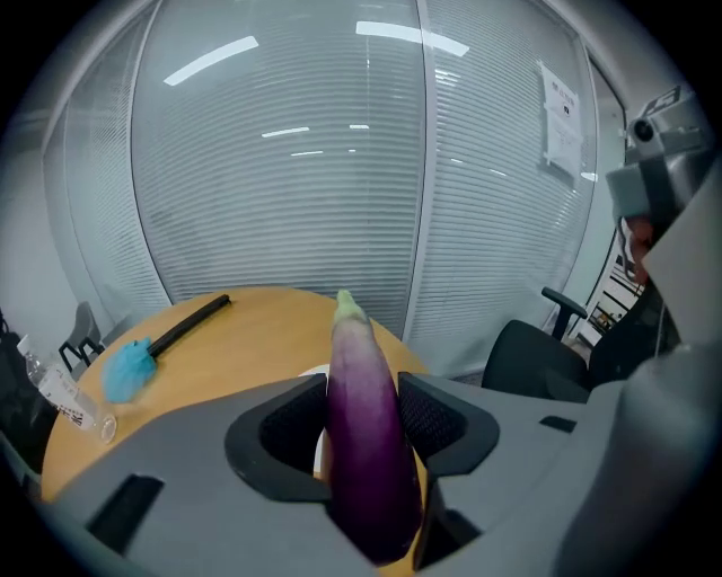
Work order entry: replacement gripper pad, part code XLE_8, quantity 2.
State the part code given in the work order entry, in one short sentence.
The part code is XLE_8.
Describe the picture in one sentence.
A fisheye view shows a gripper holding a purple eggplant over a round wooden table with a clear bottle and a blue duster, in a room with glass walls and blinds.
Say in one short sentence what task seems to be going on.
A gripper is holding an eggplant above a table, apparently to pick it up or place it.
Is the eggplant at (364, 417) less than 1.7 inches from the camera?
No.
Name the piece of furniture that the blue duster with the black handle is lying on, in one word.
Table
